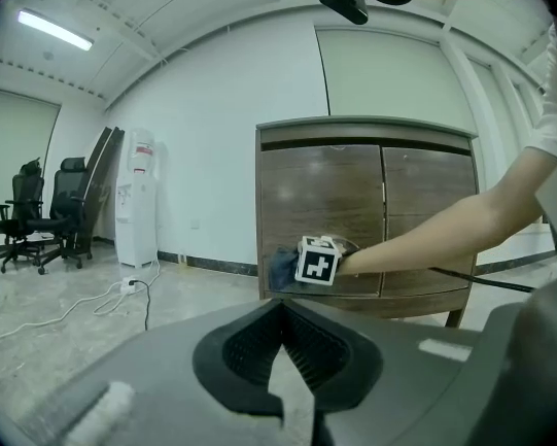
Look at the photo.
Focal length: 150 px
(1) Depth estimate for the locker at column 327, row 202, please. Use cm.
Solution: The locker at column 327, row 202 lies at roughly 42.1 cm from the camera.
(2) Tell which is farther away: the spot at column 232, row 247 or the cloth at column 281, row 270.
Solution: Comparing how far the spot at column 232, row 247 and the cloth at column 281, row 270 are from the camera, the farther is the spot at column 232, row 247.
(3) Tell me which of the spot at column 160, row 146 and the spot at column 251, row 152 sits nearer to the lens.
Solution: Comparing the spot at column 160, row 146 and the spot at column 251, row 152, the smaller distance from the camera belongs to the spot at column 251, row 152.
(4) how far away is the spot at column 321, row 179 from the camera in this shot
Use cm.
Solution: The spot at column 321, row 179 sits 42.1 cm from the camera.
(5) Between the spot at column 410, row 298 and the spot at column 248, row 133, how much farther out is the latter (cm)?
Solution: From the viewpoint, the spot at column 248, row 133 is farther than the spot at column 410, row 298 by approximately 67.0 cm.
